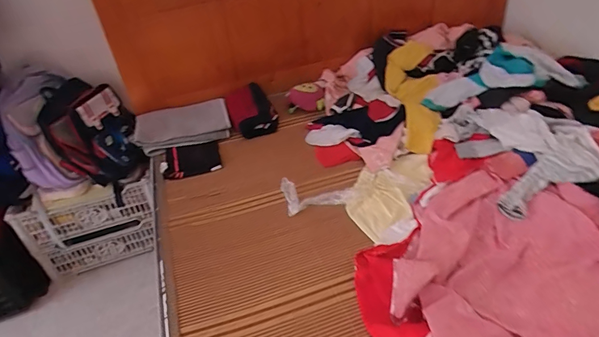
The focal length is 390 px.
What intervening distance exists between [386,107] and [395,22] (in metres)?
0.55

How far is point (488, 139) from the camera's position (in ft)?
3.94

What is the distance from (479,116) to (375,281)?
71.5 cm

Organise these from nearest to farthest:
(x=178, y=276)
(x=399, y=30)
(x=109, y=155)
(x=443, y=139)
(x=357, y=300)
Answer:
(x=357, y=300) → (x=178, y=276) → (x=443, y=139) → (x=109, y=155) → (x=399, y=30)

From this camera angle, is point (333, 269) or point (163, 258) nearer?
point (333, 269)

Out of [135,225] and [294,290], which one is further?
[135,225]

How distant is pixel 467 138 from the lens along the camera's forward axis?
4.023ft

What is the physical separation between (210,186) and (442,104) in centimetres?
85.6

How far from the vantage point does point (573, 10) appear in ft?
5.67

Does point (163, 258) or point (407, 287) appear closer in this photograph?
point (407, 287)

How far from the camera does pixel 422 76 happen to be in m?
1.55

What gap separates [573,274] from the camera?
0.86 metres

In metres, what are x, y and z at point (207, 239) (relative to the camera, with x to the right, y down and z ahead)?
(-0.259, 0.201, 1.094)

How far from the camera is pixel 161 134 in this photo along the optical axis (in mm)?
1481

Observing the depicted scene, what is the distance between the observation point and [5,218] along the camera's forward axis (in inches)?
57.92

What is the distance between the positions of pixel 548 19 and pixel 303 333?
5.852 feet

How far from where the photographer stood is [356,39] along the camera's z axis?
5.645 feet

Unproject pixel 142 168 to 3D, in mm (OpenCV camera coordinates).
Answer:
(-618, -1, 1519)

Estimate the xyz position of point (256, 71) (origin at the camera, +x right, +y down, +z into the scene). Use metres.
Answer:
(-0.181, -0.412, 1.640)

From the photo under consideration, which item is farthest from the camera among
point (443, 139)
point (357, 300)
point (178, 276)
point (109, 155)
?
point (109, 155)

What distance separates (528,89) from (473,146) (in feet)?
1.10

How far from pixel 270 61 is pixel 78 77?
2.630 ft

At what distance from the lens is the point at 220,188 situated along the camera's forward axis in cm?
126.7
